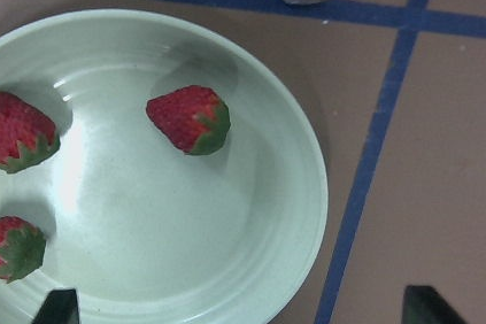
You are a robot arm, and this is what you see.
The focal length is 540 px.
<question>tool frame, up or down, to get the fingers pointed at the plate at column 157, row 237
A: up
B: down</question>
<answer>B</answer>
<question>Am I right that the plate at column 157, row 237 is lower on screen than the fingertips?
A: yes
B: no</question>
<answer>B</answer>
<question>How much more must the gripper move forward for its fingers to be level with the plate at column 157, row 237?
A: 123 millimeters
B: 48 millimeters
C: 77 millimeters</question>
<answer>A</answer>
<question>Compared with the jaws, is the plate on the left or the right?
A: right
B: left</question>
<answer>B</answer>
